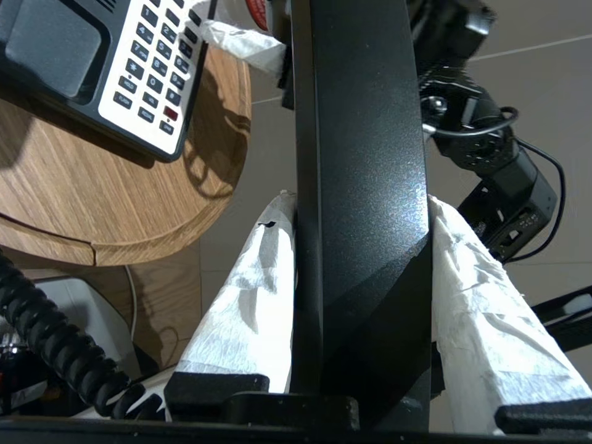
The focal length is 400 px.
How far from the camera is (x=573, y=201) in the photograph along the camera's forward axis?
824 mm

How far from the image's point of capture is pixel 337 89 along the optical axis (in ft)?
0.34

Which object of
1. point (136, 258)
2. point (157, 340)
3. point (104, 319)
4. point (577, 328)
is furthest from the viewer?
point (157, 340)

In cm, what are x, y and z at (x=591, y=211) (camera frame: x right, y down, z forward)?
(62.8, -2.2, 80.7)

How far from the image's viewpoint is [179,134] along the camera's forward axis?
35.4 centimetres

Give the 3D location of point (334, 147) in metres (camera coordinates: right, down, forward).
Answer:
(0.010, -0.018, 0.100)

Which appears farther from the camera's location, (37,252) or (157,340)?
(157,340)

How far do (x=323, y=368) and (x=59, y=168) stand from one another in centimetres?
27.6

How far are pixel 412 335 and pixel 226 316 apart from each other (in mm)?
46

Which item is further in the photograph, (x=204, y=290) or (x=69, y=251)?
(x=204, y=290)

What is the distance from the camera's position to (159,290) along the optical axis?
1147 millimetres

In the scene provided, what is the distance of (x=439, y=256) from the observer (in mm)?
92

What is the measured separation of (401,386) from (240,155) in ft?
1.36

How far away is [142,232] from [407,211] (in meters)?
0.30

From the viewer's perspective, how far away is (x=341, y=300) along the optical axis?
3.73 inches

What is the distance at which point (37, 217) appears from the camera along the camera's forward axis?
0.28 m

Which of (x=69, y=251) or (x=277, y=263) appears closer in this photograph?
(x=277, y=263)

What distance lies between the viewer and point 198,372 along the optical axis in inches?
2.53

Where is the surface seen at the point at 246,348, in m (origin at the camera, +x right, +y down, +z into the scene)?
(-0.008, 0.021, 0.068)

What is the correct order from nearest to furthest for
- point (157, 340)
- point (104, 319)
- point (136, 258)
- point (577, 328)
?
point (577, 328) < point (136, 258) < point (104, 319) < point (157, 340)

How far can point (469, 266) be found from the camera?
0.08m

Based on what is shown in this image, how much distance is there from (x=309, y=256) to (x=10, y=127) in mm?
261

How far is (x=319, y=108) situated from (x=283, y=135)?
1119mm
